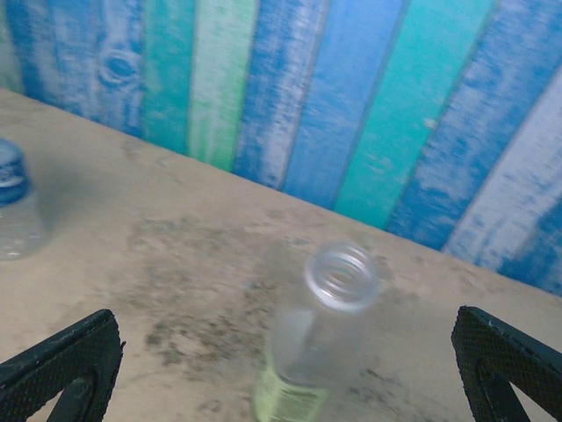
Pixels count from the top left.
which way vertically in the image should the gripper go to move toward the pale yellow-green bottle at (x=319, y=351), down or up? down
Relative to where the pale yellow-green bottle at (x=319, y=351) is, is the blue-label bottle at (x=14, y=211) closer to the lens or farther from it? farther
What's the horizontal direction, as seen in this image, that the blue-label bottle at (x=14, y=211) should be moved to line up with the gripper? right
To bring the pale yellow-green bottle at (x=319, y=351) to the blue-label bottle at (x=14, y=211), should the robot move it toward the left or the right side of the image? left
